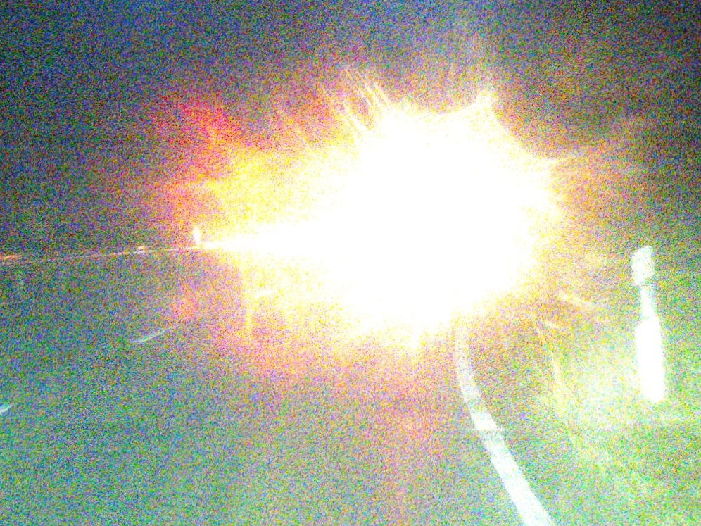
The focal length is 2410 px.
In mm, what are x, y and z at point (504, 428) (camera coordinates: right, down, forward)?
(1043, 1115, 16380)

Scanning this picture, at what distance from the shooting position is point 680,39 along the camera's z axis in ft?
157

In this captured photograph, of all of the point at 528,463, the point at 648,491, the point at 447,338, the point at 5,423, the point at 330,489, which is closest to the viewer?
the point at 648,491

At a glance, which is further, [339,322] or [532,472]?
[339,322]

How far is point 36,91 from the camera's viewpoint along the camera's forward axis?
195 ft

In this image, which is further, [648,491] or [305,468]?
[305,468]

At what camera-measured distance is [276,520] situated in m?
11.7

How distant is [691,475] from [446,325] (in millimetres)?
19400

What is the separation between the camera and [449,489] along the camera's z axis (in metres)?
13.2

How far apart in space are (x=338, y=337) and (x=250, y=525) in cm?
2002

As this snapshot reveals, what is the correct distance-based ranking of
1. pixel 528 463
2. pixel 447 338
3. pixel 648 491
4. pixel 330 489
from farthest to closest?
pixel 447 338, pixel 528 463, pixel 330 489, pixel 648 491

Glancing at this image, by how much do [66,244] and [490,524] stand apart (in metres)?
49.0

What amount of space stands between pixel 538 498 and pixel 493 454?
7.25ft

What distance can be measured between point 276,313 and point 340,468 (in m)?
17.5

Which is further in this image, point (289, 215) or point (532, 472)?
point (289, 215)

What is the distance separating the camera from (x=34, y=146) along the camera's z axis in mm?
59931

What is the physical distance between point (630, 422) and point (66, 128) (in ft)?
154

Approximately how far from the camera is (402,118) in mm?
31276

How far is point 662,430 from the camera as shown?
549 inches

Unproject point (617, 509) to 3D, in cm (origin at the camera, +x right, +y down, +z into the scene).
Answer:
(124, 113, 1120)

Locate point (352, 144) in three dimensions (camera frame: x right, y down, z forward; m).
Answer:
(0.03, -1.53, 31.25)

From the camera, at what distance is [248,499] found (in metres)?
12.3

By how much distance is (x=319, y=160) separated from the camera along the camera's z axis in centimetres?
3134
